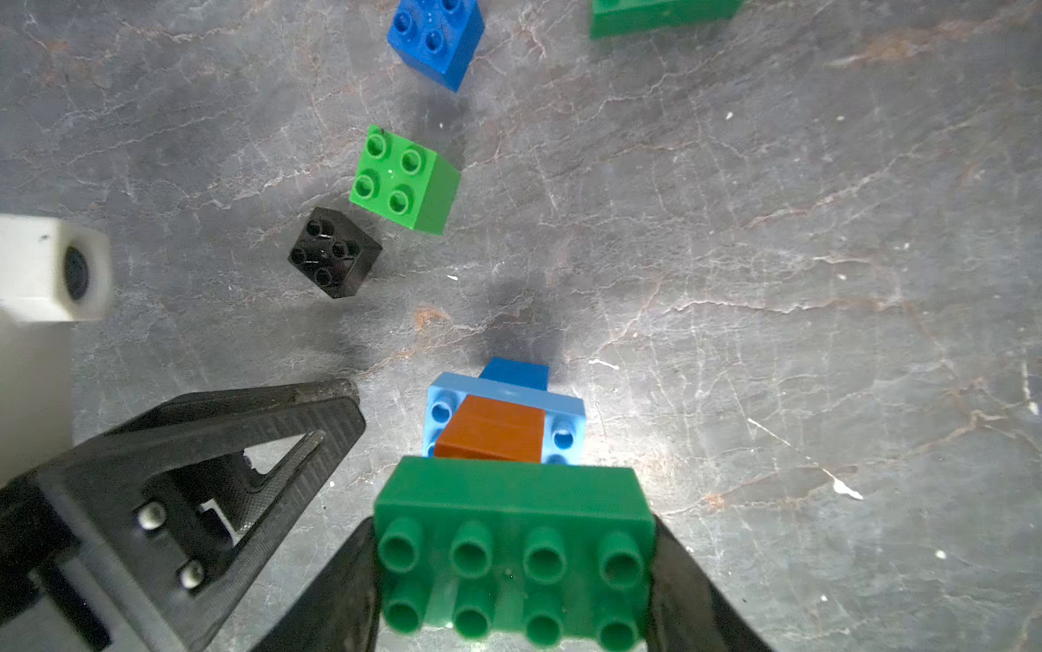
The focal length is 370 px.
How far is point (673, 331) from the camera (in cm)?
18.6
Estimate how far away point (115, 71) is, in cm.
20.6
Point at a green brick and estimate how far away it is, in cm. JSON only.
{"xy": [407, 182], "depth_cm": 15.5}
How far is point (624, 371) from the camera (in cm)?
19.2
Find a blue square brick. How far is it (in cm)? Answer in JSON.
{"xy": [436, 32], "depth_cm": 15.9}
